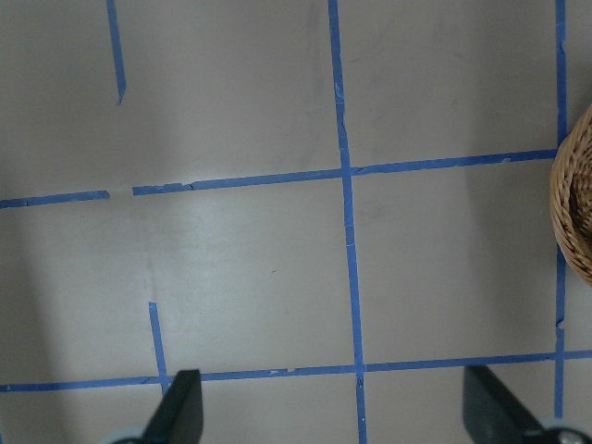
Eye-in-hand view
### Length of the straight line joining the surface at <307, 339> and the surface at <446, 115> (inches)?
Approximately 12.0 inches.

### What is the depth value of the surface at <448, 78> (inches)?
Approximately 18.3 inches.

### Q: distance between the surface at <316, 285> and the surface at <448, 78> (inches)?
Approximately 10.8 inches.

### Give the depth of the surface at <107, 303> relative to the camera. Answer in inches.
Approximately 20.8 inches.

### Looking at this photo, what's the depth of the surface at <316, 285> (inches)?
Approximately 20.1 inches.

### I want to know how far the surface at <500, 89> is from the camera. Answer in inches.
Approximately 18.2 inches.

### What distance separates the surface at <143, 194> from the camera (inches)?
Approximately 19.8 inches.

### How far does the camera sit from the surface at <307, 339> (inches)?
Approximately 20.5 inches.

